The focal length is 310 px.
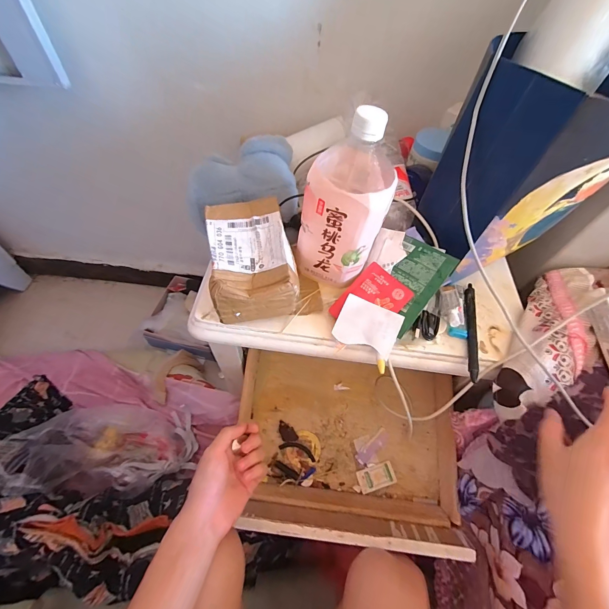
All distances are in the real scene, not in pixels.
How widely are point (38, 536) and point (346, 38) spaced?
825 mm

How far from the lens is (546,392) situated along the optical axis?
354 millimetres

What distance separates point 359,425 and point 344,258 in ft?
1.06

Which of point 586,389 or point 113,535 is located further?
point 113,535

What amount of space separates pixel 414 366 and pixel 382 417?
0.20 m

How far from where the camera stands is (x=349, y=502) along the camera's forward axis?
1.563 ft

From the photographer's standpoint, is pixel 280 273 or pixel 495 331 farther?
pixel 495 331

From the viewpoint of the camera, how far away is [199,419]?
0.68 m

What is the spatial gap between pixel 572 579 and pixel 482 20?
0.60 metres

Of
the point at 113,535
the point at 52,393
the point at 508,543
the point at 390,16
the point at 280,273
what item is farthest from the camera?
the point at 52,393

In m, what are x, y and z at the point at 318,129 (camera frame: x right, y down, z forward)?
(0.023, -0.282, 0.485)

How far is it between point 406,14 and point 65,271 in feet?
3.66

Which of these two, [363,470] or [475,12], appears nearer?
[475,12]

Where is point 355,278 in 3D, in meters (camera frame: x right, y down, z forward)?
(0.066, -0.034, 0.390)

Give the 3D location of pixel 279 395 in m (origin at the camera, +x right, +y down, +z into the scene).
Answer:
(-0.044, 0.163, 0.556)

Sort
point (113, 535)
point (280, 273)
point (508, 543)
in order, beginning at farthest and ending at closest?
point (113, 535)
point (508, 543)
point (280, 273)

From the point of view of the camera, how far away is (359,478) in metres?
0.51

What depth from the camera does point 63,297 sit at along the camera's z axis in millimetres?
961

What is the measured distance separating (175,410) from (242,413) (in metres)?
0.29

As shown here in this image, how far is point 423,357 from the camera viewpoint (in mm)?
379

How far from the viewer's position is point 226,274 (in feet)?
1.09

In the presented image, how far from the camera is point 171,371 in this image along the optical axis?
744 millimetres

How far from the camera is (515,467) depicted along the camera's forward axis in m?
0.36
